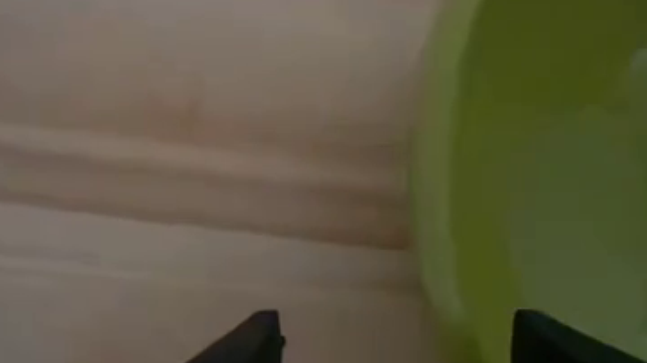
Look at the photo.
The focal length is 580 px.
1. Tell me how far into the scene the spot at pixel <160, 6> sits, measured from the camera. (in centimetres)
19.5
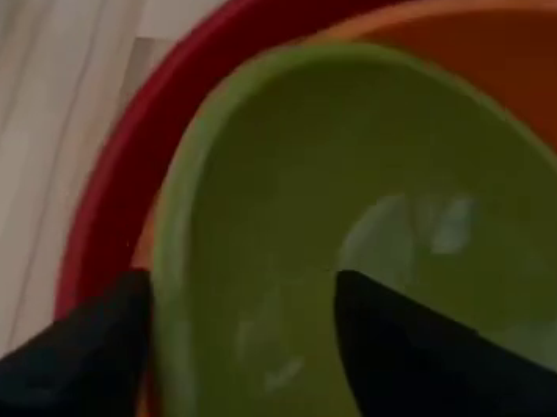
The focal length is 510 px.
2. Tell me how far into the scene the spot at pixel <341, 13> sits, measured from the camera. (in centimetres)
18.3
